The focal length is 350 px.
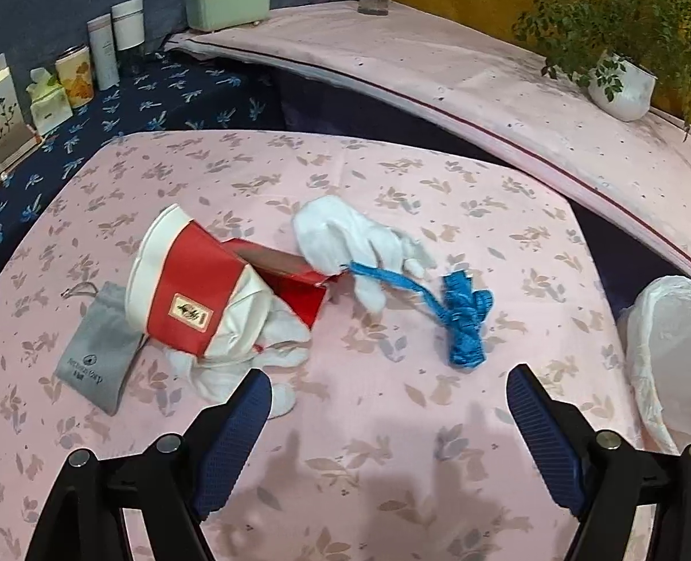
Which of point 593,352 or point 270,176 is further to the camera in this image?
point 270,176

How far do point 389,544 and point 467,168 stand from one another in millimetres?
387

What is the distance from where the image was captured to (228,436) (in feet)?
0.272

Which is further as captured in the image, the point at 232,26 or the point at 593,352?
the point at 232,26

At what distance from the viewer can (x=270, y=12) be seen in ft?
2.498

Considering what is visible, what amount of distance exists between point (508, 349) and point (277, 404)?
0.173 meters

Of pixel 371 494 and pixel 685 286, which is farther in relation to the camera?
pixel 685 286

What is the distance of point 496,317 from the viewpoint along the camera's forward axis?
0.864ft

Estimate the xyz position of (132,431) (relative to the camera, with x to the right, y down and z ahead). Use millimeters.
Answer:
(-150, 103, 196)

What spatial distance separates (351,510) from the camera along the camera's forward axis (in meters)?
0.176

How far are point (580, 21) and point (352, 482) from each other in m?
0.776

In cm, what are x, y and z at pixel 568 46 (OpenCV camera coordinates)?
(41.5, -45.7, 46.7)

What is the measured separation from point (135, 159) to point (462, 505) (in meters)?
0.512

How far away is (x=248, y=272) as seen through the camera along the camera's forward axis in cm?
19.8

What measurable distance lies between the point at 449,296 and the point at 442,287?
2.5 cm

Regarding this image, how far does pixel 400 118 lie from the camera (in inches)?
19.52

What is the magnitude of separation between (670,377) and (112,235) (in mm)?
715

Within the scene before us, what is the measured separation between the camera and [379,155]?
391 millimetres

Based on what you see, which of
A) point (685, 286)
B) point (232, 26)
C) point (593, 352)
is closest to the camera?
point (593, 352)

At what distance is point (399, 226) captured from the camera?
1.052ft

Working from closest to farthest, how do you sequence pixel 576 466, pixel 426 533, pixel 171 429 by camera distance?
pixel 576 466 → pixel 426 533 → pixel 171 429

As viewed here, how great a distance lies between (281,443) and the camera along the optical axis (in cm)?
20.1

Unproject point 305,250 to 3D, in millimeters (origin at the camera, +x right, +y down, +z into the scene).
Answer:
(-28, -20, 243)
